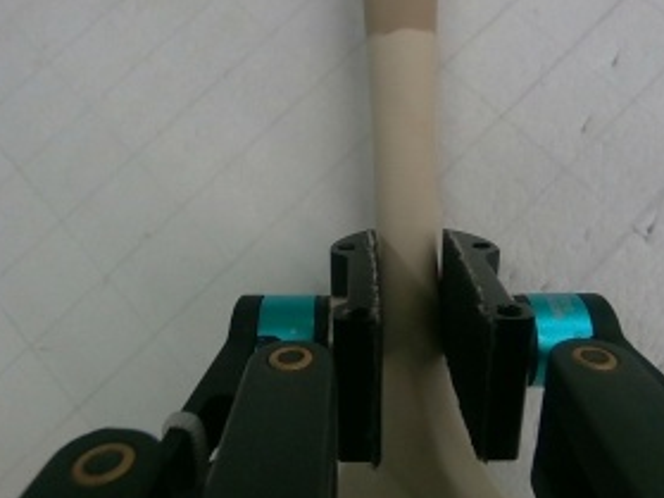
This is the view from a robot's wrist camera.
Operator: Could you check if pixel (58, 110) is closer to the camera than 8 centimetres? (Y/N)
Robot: N
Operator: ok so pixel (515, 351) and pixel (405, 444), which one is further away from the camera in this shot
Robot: pixel (405, 444)
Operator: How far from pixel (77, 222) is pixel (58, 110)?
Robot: 3 centimetres
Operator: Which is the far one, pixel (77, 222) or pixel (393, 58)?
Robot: pixel (77, 222)
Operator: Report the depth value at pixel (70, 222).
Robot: 13 centimetres
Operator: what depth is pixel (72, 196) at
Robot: 13 centimetres
